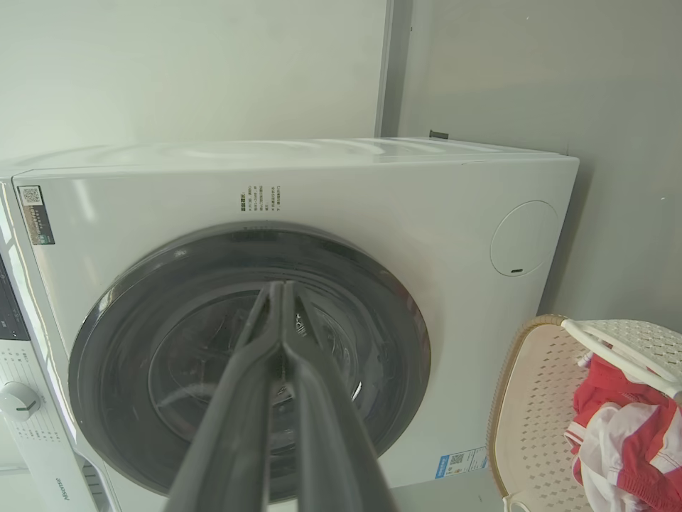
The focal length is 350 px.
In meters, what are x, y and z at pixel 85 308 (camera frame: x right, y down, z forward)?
(-0.309, 0.063, 0.380)

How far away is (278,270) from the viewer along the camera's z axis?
1.376ft

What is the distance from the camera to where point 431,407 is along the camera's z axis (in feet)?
1.927

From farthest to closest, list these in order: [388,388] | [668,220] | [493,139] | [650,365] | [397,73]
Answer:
[397,73] > [493,139] > [388,388] > [668,220] > [650,365]

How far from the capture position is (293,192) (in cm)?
40.1

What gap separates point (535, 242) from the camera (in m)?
0.511

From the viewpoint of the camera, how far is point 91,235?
357mm

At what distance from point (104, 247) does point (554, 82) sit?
0.661m

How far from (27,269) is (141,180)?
0.174 metres

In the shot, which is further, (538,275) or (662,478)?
(538,275)

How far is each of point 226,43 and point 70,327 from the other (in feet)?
2.494

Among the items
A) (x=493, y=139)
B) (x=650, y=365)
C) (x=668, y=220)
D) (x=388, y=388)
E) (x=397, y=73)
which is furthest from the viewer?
(x=397, y=73)

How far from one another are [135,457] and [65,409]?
0.123m

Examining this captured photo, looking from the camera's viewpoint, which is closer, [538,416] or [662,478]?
[662,478]

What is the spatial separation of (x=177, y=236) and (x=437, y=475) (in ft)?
2.167

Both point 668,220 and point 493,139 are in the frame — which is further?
point 493,139

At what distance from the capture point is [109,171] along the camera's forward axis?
0.348 meters

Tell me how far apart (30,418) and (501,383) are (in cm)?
69.1

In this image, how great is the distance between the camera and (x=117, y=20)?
76.1cm

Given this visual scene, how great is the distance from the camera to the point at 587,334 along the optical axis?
0.343 metres

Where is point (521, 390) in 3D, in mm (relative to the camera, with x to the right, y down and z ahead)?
(242, 180, 475)

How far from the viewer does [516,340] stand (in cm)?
44.0

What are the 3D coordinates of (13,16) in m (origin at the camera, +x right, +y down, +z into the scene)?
(-0.729, -0.542, 0.695)
